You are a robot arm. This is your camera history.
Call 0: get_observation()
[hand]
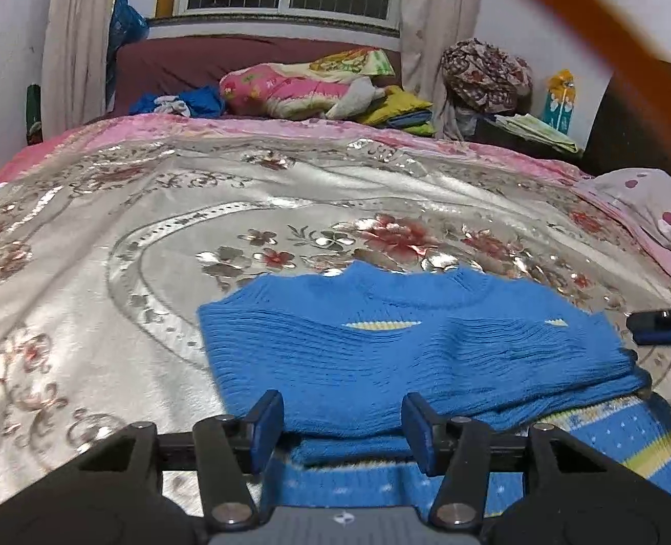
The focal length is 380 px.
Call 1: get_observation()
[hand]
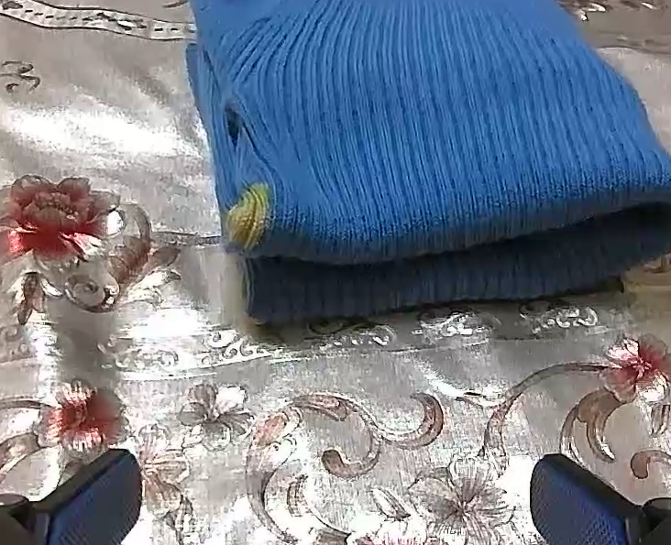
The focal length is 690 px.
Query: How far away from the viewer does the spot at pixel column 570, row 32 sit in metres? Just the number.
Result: 0.267
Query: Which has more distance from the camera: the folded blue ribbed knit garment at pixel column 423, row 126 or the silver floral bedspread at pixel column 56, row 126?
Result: silver floral bedspread
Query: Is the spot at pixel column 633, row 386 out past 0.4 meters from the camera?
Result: No.
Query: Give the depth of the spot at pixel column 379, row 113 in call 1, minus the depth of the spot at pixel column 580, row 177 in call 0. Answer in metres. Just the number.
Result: -0.864
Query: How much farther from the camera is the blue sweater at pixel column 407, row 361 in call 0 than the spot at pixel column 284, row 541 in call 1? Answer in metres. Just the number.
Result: 0.055
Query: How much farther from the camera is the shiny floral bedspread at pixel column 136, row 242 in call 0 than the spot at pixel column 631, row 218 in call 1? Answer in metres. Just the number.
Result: 0.126
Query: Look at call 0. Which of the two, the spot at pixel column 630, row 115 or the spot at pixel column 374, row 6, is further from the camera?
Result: spot at pixel column 374, row 6
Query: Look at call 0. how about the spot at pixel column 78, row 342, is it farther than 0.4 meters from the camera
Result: No.
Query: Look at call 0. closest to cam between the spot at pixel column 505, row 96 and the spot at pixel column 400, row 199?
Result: spot at pixel column 400, row 199
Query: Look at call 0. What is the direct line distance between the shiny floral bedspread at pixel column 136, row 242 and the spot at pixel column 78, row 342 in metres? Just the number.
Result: 0.145
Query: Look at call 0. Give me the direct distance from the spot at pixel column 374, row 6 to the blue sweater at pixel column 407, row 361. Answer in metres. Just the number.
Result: 2.421
